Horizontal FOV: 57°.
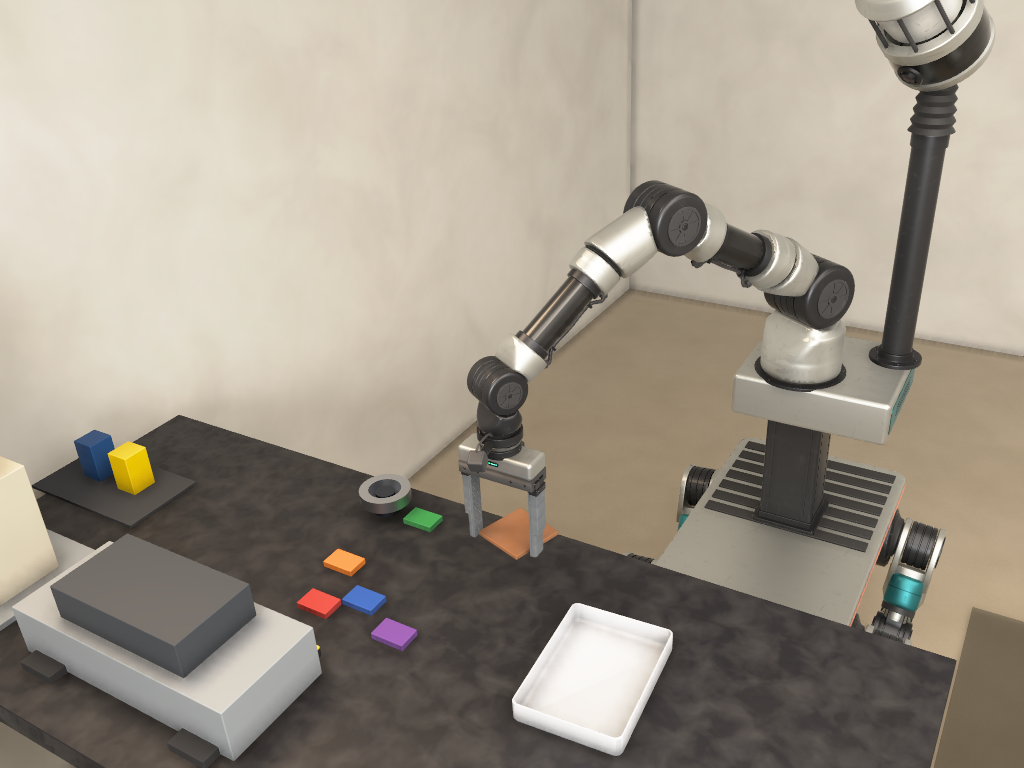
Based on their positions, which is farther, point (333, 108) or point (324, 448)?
point (324, 448)

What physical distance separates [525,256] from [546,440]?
27.83 inches

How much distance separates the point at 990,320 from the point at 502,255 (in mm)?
1931

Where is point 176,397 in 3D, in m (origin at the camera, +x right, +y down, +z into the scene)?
(-0.784, 0.032, 2.226)

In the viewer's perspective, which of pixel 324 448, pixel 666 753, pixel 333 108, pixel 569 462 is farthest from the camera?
pixel 569 462

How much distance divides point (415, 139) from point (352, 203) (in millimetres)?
331

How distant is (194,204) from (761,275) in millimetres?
1307

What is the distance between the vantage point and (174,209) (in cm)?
211.0

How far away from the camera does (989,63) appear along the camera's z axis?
3326mm

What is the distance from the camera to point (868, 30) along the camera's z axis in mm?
3476

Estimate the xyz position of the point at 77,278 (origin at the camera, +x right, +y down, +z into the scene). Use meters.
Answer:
(-0.883, -0.214, 1.936)

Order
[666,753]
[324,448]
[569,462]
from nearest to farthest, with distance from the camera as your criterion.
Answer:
[666,753], [324,448], [569,462]

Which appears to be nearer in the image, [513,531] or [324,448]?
[513,531]

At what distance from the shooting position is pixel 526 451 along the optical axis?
142.2 centimetres

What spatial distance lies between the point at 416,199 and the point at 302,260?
516 mm

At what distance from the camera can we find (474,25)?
9.693 ft

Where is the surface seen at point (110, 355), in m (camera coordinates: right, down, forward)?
(-0.861, -0.061, 2.043)

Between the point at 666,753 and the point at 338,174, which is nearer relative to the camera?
the point at 666,753

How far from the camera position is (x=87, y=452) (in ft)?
6.050

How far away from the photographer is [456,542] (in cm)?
165.9

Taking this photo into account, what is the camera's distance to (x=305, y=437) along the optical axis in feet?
8.727

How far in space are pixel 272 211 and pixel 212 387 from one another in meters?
0.461

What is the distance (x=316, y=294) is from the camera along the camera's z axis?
2576mm
